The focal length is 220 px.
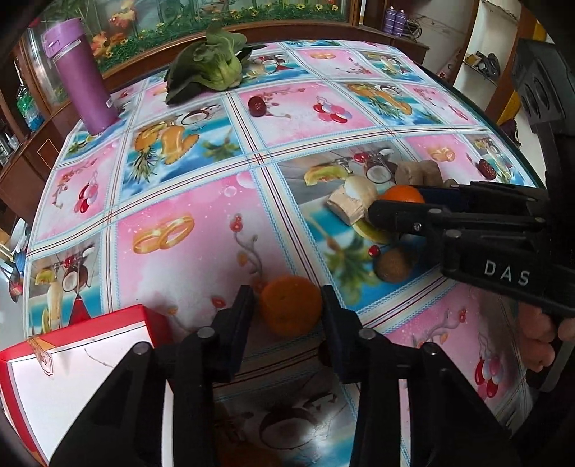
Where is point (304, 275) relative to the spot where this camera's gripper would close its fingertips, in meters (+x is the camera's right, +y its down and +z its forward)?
(0.012, -0.011, 0.001)

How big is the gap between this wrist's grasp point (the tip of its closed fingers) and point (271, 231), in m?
0.042

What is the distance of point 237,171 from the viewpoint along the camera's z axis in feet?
0.555

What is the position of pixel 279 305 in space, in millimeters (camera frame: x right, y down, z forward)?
(-3, 32, 101)

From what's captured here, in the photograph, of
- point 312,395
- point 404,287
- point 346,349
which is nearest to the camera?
point 346,349

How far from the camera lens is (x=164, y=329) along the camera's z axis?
105 millimetres

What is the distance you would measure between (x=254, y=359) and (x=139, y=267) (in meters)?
0.101

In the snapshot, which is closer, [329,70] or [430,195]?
[430,195]

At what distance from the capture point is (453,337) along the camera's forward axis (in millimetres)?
108

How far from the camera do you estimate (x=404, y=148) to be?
189 mm

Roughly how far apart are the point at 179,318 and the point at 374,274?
0.125m

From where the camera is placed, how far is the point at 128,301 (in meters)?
0.120

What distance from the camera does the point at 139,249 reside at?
138 mm

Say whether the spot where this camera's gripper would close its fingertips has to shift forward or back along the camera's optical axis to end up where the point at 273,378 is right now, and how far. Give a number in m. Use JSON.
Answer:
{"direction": "back", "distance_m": 0.027}

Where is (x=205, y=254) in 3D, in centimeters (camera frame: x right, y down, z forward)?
(-5.2, 1.2, 13.7)

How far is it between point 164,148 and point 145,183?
47mm

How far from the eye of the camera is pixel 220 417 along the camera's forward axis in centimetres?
9.0

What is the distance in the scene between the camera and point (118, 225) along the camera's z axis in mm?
147

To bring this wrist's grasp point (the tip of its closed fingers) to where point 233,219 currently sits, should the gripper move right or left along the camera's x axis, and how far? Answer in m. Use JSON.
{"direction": "left", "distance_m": 0.036}

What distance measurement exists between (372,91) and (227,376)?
35.3cm

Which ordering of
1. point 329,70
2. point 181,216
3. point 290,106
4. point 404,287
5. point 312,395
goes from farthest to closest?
point 329,70 > point 290,106 > point 181,216 > point 404,287 > point 312,395

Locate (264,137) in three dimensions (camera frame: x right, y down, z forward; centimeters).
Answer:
(-1.9, -9.3, 19.1)

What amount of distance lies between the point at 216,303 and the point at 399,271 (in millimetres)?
110

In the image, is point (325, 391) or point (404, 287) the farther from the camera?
point (404, 287)

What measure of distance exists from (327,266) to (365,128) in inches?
6.25

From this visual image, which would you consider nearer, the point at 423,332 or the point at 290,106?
the point at 423,332

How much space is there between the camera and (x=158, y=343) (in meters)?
0.089
